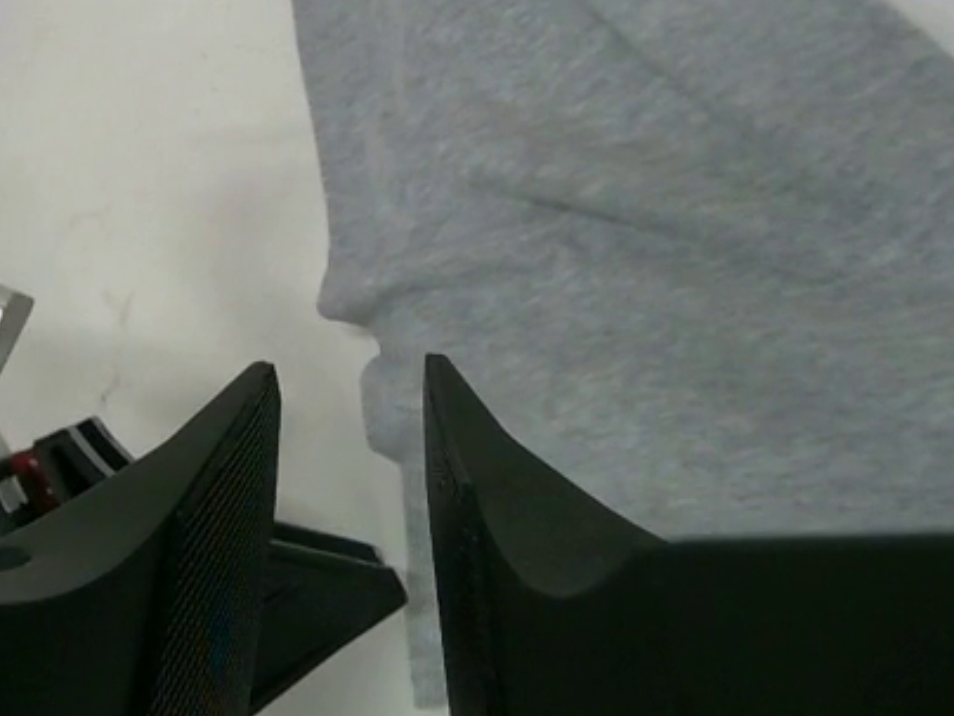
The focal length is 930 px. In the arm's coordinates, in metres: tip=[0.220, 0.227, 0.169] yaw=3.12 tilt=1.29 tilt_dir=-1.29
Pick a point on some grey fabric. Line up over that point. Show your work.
Grey fabric: at (749, 263)
Where the gripper would land: (771, 437)
Error right in the image ~ 0.001 m
Error up in the image ~ 0.048 m
Image right, in the arm's axes = (cos(yaw), sin(yaw)) = (cos(3.12), sin(3.12)) = (-1.000, 0.022)
Image up, in the arm's axes = (-sin(yaw), cos(yaw)) = (-0.022, -1.000)
Move = error right * image right + error up * image up = 0.001 * (-1.000, 0.022) + 0.048 * (-0.022, -1.000) = (-0.002, -0.048) m
Goal = tip + move = (0.220, 0.227) + (-0.002, -0.048) = (0.218, 0.179) m
Length of the move = sqrt((-0.002)**2 + (-0.048)**2) = 0.048 m
Lined up before the move (within 0.02 m)? 0.048 >= 0.02, so no
